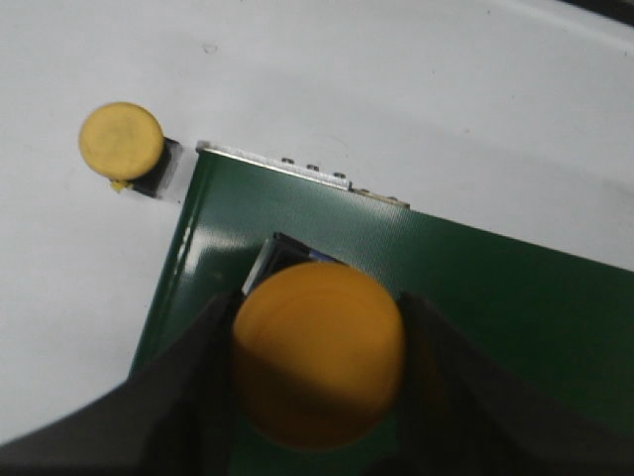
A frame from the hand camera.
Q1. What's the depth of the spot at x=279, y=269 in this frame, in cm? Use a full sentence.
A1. From the viewpoint of this photo, the spot at x=279, y=269 is 14.8 centimeters away.

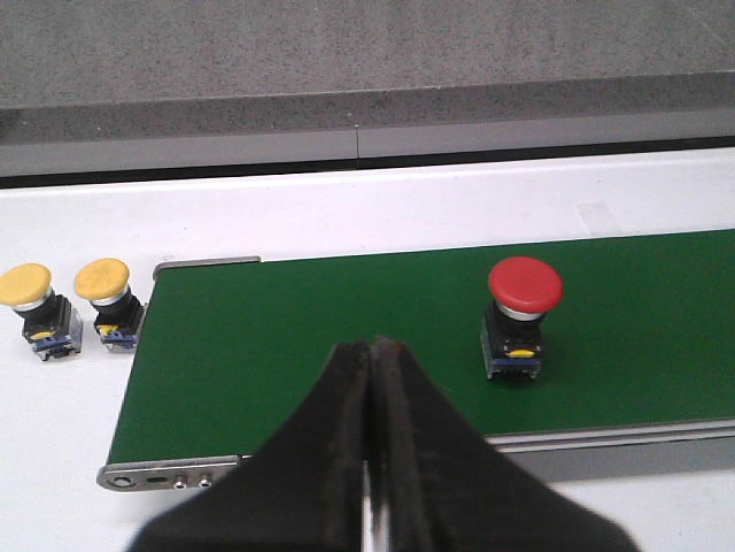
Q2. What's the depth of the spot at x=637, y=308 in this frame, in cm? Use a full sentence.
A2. From the viewpoint of this photo, the spot at x=637, y=308 is 37.8 centimeters away.

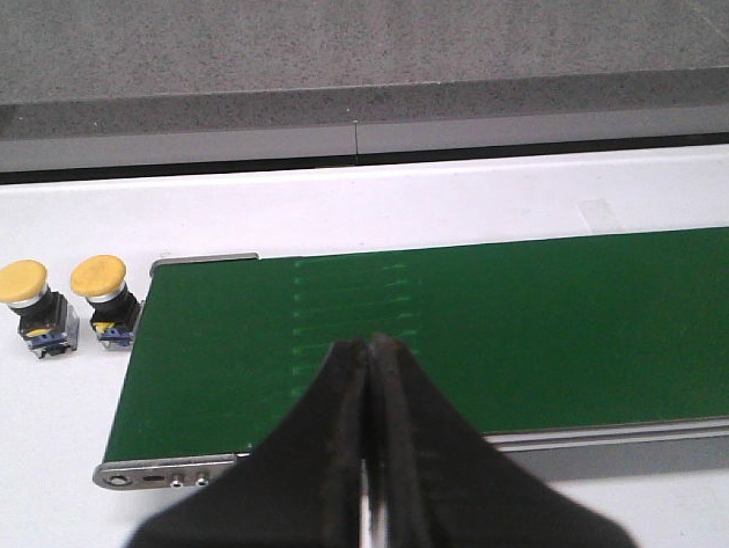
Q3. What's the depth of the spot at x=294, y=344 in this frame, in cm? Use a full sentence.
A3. From the viewpoint of this photo, the spot at x=294, y=344 is 37.1 centimeters away.

